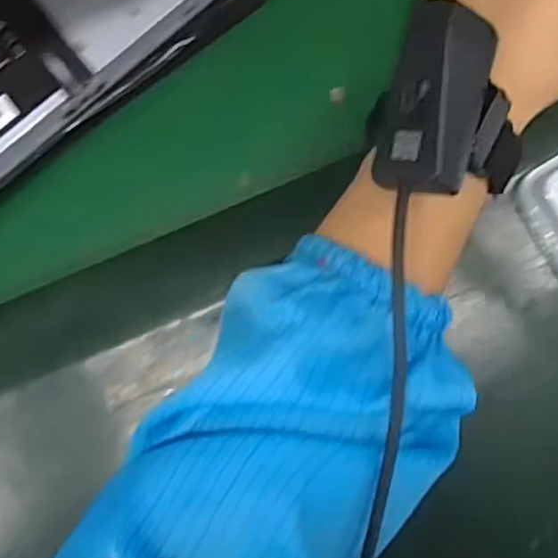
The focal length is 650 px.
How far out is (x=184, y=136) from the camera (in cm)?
35.6

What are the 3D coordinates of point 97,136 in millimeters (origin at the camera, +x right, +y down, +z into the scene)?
(-96, -76, 337)

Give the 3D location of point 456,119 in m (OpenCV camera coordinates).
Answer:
(0.066, -0.059, 0.234)

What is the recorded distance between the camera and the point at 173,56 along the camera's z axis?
0.319 metres

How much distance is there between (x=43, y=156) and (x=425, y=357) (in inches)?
8.32

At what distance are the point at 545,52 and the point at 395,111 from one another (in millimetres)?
86

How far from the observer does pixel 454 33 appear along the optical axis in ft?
0.751

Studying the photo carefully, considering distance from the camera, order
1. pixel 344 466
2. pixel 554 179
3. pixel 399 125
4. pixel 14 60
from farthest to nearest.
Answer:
pixel 14 60, pixel 554 179, pixel 344 466, pixel 399 125

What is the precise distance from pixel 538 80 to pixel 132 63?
19.4 centimetres

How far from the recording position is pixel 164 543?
23.9cm

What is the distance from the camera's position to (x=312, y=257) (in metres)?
0.271

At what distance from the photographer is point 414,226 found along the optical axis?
264 mm

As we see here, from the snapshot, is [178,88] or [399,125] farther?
[178,88]

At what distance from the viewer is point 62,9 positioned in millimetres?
324

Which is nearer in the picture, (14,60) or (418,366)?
(418,366)

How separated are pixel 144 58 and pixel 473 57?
0.165 metres

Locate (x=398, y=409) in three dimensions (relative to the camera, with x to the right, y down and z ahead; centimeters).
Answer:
(4.5, 4.8, 24.4)

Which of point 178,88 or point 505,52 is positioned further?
point 178,88

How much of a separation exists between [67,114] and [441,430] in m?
0.236

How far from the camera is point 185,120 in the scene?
1.153 ft

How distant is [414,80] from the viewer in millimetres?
234

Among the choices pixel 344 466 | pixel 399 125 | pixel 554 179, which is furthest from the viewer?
pixel 554 179

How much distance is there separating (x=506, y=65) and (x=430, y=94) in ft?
0.211
